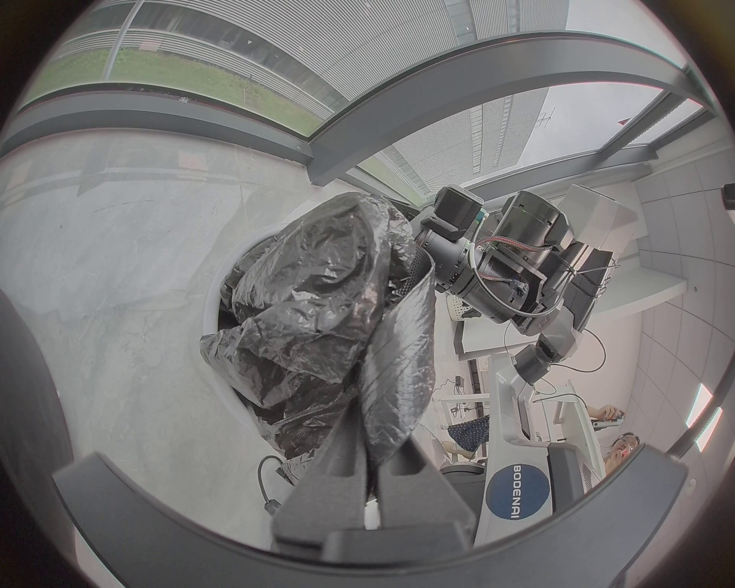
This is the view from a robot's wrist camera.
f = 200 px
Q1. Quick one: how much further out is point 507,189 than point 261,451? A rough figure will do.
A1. about 105 cm

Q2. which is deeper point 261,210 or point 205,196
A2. point 261,210

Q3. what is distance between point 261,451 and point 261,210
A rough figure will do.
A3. about 49 cm

